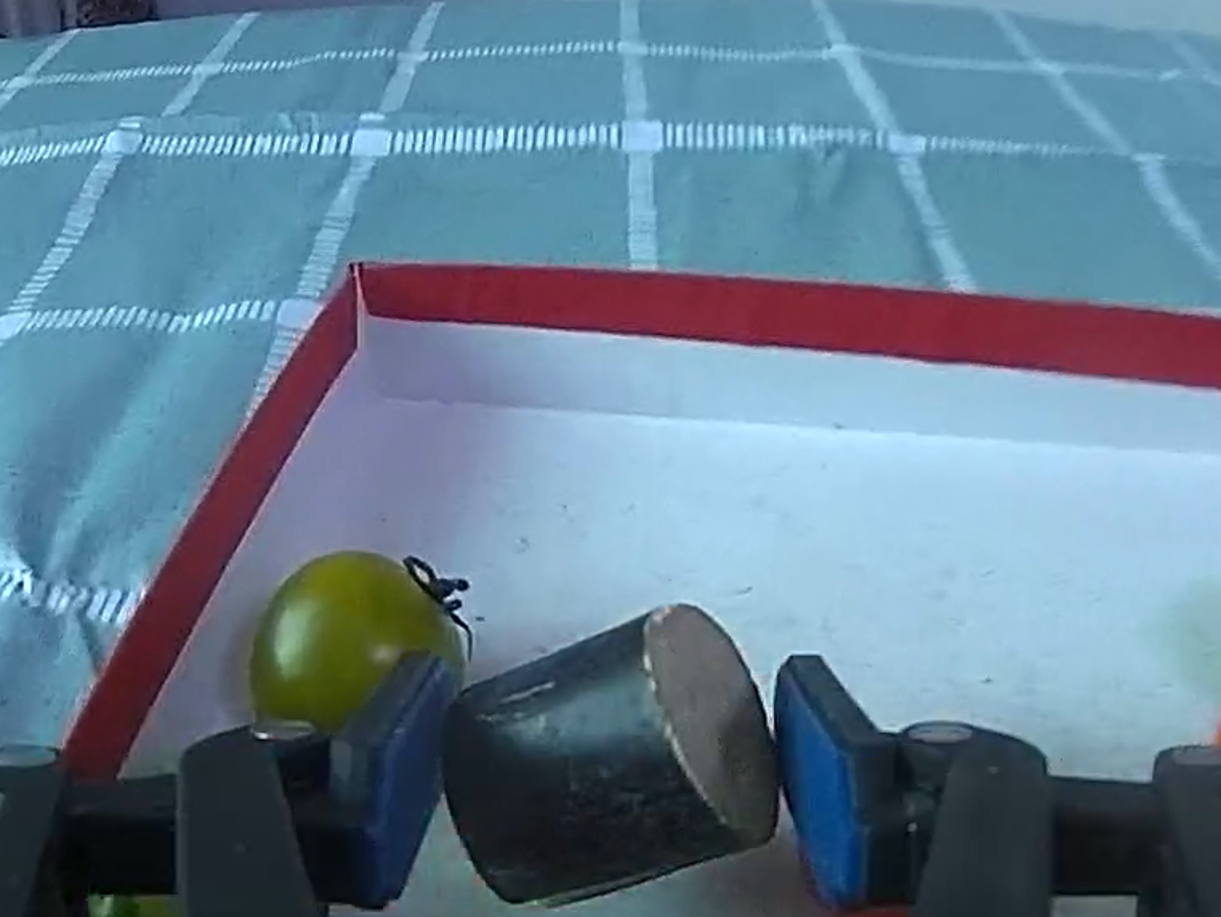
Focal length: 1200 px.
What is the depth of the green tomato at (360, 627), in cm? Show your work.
Actual size: about 3.2 cm
Edge pixels: (249, 677), (433, 596)
Apparent size = sqrt((433 - 249)^2 + (677 - 596)^2) = 201 px
Distance from the camera = focal length * actual size / apparent size = 1200 * 3.2 / 201 = 19.1 cm
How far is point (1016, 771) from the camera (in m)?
0.09
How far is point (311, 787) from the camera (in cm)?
10.2
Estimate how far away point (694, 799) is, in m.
0.12
